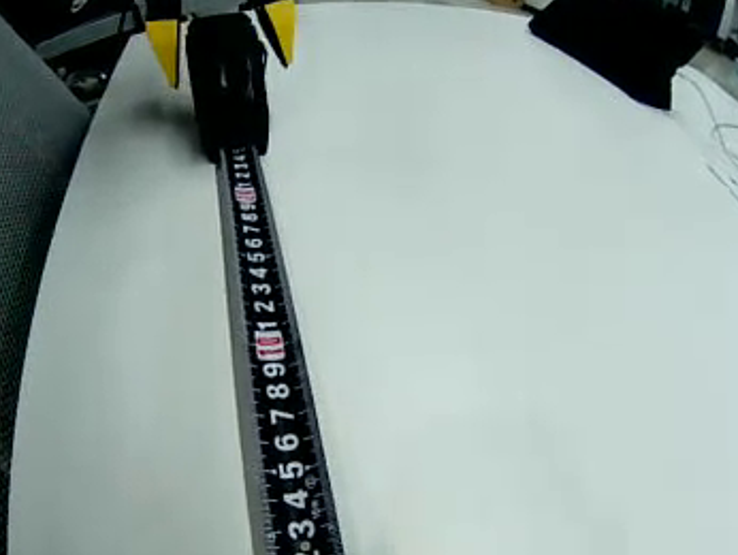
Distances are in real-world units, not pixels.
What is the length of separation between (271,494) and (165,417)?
5.5 centimetres

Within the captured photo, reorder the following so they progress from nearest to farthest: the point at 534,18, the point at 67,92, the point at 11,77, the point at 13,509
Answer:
the point at 13,509 < the point at 11,77 < the point at 67,92 < the point at 534,18

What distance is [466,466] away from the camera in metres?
0.151

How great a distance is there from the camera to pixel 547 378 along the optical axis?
180 mm

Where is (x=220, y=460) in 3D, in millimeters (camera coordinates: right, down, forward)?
(-51, 63, 143)

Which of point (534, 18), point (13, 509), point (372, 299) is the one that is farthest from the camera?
point (534, 18)

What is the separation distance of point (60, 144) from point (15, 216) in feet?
0.318

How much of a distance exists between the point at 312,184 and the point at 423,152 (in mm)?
80

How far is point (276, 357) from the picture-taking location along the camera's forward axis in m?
0.163

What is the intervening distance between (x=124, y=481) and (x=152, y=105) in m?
0.310

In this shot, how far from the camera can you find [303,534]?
0.119 meters

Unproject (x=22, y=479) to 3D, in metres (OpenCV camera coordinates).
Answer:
(-0.132, 0.074, 0.124)

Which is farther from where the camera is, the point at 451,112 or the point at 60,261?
the point at 451,112

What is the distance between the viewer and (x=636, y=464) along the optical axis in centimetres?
15.7

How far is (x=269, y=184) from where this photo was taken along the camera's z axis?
25.1 cm

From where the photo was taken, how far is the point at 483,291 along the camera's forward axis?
209 mm

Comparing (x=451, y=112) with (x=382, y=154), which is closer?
(x=382, y=154)

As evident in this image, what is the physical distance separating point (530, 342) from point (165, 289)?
167 millimetres

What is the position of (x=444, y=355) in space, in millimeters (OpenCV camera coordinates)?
(31, 31, 183)

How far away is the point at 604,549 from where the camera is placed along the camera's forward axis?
0.132 m

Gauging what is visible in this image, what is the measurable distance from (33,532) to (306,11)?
2.055 feet

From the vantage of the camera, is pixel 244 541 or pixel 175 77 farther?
pixel 175 77

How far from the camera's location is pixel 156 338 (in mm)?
176
